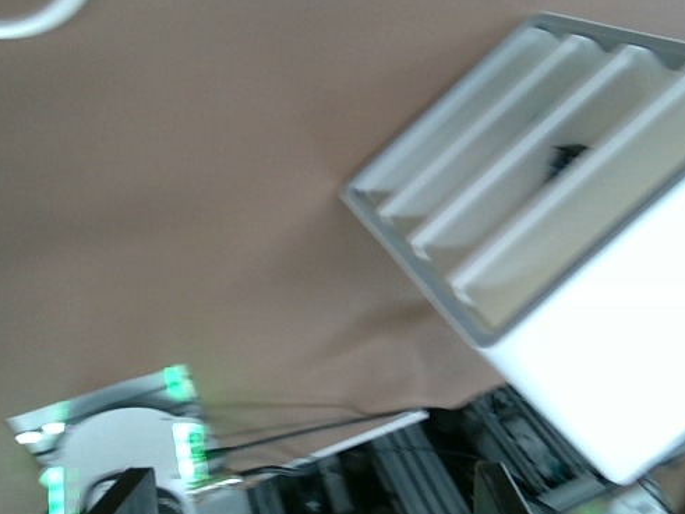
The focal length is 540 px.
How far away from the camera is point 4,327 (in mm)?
547

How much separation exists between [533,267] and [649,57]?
21.2cm

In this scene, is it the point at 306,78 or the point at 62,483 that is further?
the point at 62,483

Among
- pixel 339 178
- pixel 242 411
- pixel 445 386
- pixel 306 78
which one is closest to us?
pixel 306 78

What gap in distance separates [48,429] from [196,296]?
242mm

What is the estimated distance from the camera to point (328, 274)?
662 millimetres

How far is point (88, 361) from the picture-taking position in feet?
1.982

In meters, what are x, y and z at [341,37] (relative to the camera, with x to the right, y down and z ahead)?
(-0.001, -0.208, 0.516)

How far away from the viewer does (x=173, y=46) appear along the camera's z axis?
1.539ft

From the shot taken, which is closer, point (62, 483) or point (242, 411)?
point (62, 483)

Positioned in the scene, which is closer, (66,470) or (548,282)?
(548,282)

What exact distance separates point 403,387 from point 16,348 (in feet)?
1.728

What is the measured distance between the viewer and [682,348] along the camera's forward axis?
446mm

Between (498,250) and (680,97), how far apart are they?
17.5cm

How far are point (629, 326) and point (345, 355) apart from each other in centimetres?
41.8

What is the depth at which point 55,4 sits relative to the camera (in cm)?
41.6

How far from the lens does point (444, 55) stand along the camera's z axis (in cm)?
56.4

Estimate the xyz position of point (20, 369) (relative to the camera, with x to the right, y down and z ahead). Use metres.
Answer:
(-0.346, 0.121, 0.579)

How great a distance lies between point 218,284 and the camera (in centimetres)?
61.2

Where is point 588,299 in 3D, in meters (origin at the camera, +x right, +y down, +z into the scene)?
(0.170, 0.030, 0.369)

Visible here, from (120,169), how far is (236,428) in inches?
15.91

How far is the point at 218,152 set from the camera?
533 millimetres

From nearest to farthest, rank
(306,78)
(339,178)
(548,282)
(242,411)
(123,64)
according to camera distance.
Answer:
(548,282), (123,64), (306,78), (339,178), (242,411)
